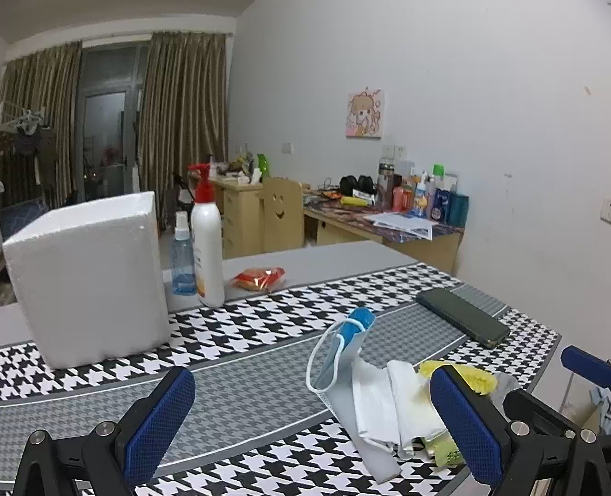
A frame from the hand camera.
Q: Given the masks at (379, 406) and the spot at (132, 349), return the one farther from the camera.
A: spot at (132, 349)
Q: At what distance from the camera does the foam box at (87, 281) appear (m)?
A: 0.219
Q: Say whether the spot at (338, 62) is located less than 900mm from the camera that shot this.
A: No
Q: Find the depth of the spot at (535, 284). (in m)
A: 0.864
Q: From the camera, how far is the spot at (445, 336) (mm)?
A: 347
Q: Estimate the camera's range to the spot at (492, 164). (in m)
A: 0.980
